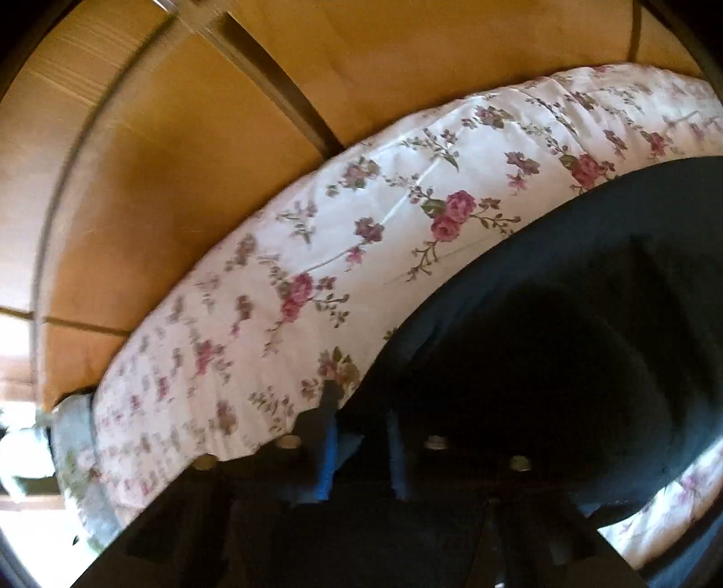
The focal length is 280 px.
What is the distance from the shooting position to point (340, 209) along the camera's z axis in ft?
0.569

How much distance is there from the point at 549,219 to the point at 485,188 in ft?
0.141

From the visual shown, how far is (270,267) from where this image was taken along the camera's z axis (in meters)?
0.190

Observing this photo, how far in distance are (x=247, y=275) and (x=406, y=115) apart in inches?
6.95

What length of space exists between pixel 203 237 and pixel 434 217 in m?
0.211

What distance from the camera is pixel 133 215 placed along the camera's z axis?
0.551 feet

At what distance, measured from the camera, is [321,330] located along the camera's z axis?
16.5 cm

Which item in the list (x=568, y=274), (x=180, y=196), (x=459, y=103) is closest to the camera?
(x=568, y=274)

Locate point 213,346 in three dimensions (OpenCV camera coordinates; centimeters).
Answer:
(-12.0, 2.6, 20.5)

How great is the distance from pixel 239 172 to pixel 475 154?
173mm

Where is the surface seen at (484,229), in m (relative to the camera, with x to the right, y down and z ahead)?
(0.068, -0.046, 0.136)

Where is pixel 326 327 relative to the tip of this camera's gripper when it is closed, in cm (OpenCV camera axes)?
(-2.1, -2.9, 3.5)

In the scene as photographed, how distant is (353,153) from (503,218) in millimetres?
118

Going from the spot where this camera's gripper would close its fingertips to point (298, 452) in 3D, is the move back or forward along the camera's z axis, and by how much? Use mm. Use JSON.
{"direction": "back", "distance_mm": 57}

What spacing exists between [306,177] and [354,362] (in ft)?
0.484

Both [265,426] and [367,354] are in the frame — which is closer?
[367,354]

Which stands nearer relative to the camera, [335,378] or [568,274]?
[568,274]

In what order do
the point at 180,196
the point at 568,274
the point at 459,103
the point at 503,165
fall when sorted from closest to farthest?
the point at 568,274, the point at 503,165, the point at 459,103, the point at 180,196

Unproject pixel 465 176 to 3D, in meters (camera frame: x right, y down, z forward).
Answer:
(0.064, -0.083, 0.144)

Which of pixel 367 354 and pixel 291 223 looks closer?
pixel 367 354

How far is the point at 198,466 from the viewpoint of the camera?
6.2 cm

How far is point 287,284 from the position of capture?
181 millimetres

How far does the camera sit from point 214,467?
63mm

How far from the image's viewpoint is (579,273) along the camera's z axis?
0.110m

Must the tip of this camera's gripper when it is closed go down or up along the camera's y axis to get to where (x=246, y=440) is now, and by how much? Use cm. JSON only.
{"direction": "down", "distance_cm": 5.6}

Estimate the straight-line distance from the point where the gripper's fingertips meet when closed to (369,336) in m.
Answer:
0.034

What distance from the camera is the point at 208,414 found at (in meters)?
0.200
